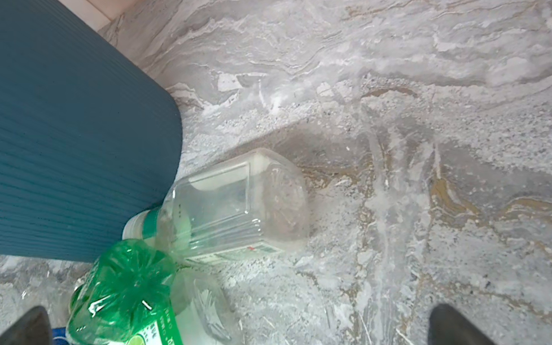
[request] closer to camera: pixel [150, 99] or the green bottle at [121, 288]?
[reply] green bottle at [121, 288]
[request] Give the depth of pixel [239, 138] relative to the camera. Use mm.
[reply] 346
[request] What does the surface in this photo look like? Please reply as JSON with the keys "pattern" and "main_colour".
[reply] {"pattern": "marbled", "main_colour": "grey"}
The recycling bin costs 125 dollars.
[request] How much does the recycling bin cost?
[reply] 125 dollars
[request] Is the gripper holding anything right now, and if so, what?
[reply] No, nothing is held
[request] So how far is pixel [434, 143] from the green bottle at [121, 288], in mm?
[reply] 220
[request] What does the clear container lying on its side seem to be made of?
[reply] It seems to be made of transparent plastic.
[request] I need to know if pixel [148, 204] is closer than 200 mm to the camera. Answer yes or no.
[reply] No
